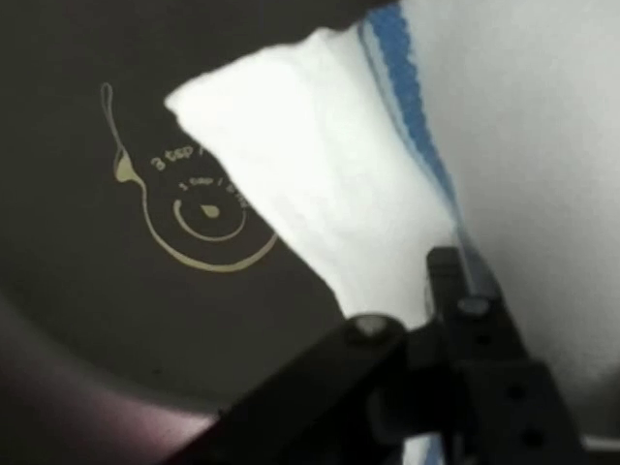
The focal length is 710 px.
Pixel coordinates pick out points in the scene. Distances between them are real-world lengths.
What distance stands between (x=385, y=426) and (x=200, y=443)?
3.6 cm

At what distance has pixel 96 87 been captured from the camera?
10.68 inches

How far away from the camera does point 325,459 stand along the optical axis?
0.100 meters

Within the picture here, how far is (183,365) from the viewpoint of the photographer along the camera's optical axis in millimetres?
346

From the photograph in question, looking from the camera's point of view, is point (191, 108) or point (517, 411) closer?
point (517, 411)

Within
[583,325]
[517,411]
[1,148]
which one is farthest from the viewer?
[1,148]

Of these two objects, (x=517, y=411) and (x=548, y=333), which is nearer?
(x=517, y=411)

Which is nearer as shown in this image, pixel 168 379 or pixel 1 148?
pixel 1 148

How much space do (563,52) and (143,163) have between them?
195 mm

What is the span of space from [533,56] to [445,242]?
0.050m

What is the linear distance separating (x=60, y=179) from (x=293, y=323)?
11.3cm

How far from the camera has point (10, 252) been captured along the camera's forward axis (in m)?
0.319

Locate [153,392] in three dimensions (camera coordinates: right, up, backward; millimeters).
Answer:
(-74, -77, -357)

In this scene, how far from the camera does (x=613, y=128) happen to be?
123 mm

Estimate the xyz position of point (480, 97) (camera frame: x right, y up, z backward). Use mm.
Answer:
(33, 26, -134)

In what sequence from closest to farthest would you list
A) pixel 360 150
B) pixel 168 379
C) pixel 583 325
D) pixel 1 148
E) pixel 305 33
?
pixel 583 325, pixel 360 150, pixel 305 33, pixel 1 148, pixel 168 379

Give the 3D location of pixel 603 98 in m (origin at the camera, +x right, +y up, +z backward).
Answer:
(0.054, 0.025, -0.124)

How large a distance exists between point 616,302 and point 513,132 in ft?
0.119

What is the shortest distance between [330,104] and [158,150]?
13.0cm

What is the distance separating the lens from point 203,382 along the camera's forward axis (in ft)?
1.148

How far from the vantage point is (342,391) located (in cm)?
10.5

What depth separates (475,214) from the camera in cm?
13.5

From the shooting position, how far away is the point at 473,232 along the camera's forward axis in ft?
0.444
